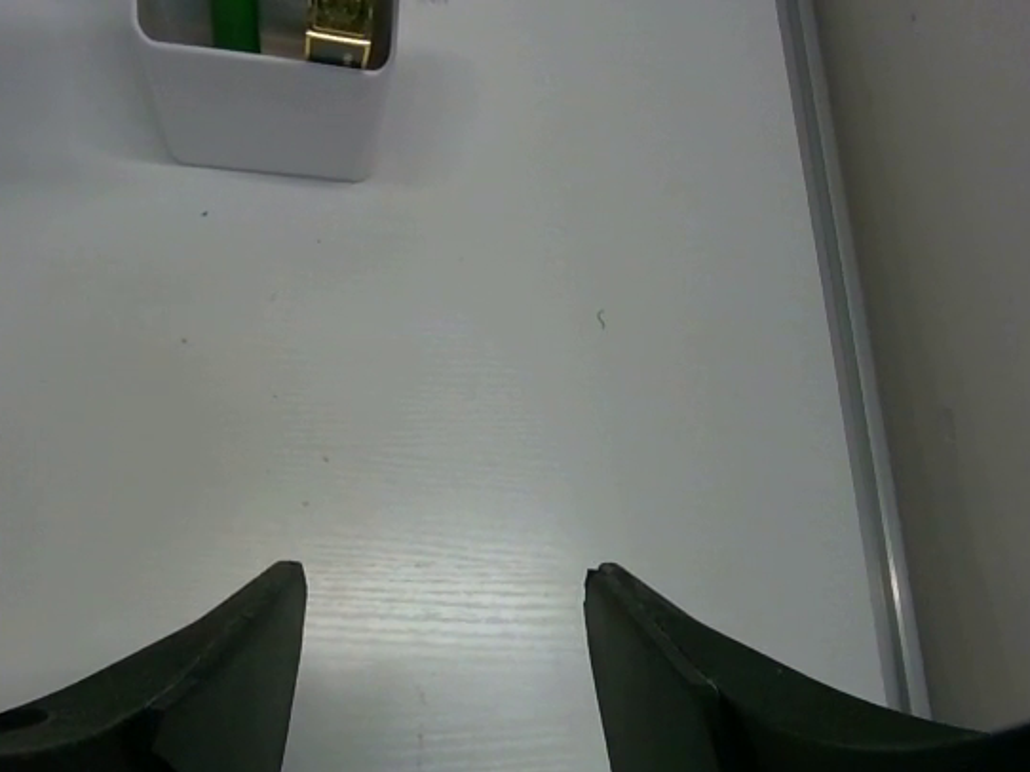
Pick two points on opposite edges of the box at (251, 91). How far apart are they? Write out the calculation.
True size ~ 9.1 cm
Edge pixels: (149, 91), (386, 91)
Size in pixels = 386 - 149 = 237 px
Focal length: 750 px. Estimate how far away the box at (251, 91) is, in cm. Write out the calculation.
Distance from the camera = focal length * true size / size in pixels = 750 * 9.1 / 237 = 28.8 cm
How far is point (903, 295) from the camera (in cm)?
41.1
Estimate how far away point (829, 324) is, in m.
0.406
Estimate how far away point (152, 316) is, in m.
0.309
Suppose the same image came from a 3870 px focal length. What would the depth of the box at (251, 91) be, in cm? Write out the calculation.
Distance from the camera = focal length * true size / size in pixels = 3870 * 9.1 / 237 = 148.6 cm
